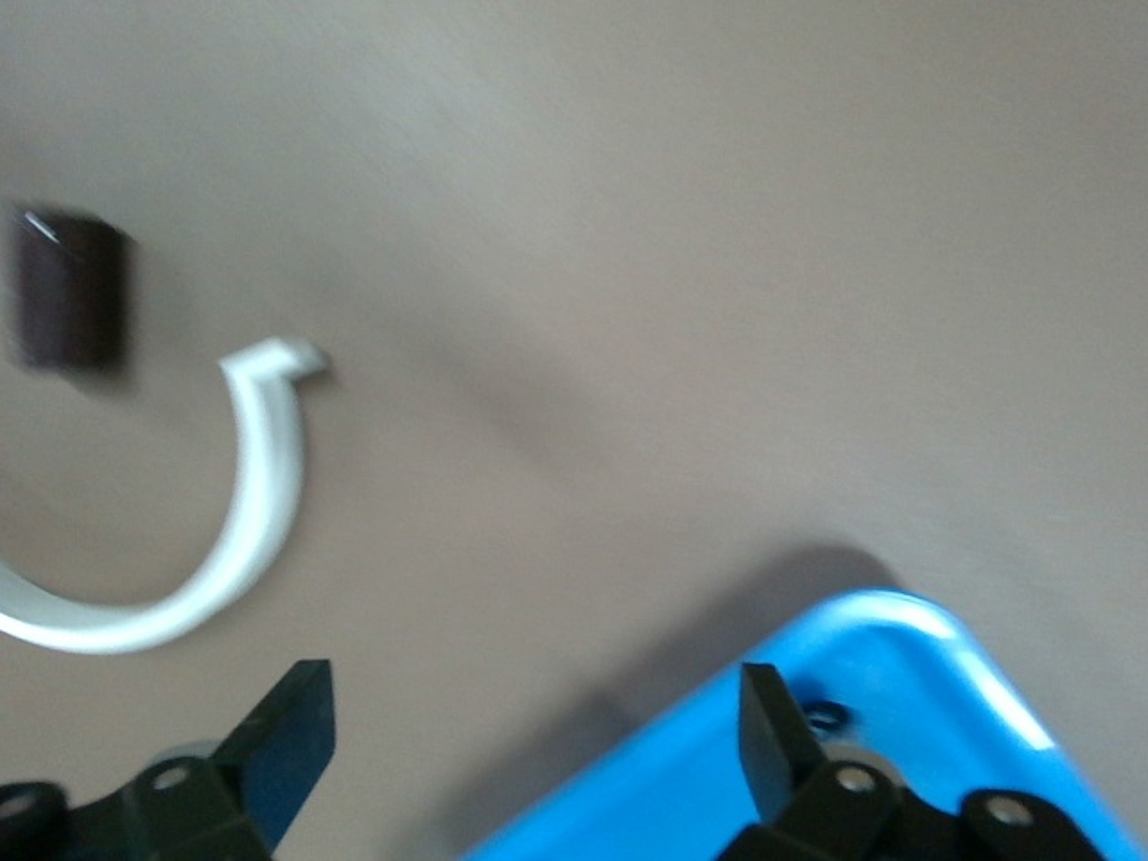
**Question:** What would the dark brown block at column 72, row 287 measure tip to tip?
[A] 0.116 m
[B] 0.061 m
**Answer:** B

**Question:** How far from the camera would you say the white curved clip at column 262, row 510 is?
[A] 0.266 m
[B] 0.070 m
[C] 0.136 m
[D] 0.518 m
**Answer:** A

